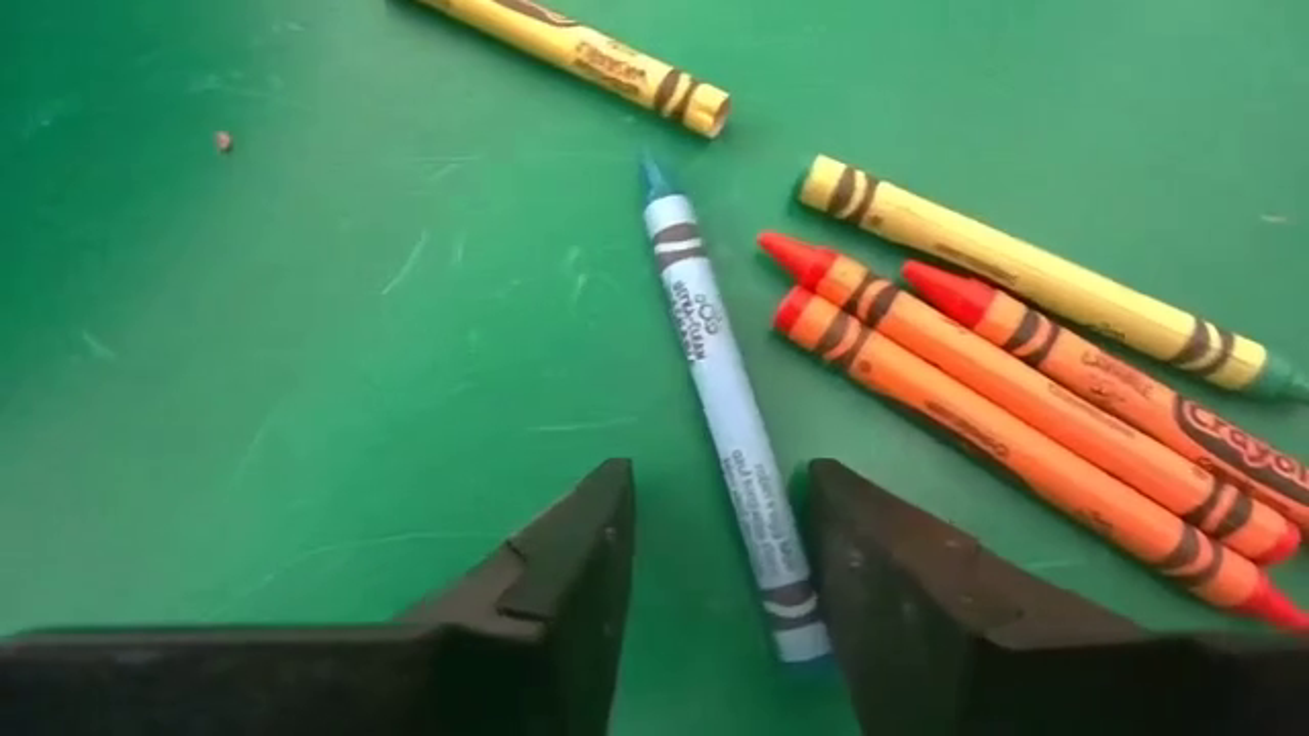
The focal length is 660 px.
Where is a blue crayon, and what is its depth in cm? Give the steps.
Position in the image: (770, 534)
Edges: (654, 162), (808, 659)
Span in pixels = √((808 − 654)² + (659 − 162)²) = 520 px
True span ≈ 8.6 cm
Depth = focal length × true span / span in pixels = 660 × 8.6 / 520 = 10.9 cm
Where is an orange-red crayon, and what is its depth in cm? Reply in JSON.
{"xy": [1089, 493], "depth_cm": 9.8}
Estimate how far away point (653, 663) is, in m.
0.104
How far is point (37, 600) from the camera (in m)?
0.111
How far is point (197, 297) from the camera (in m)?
0.120
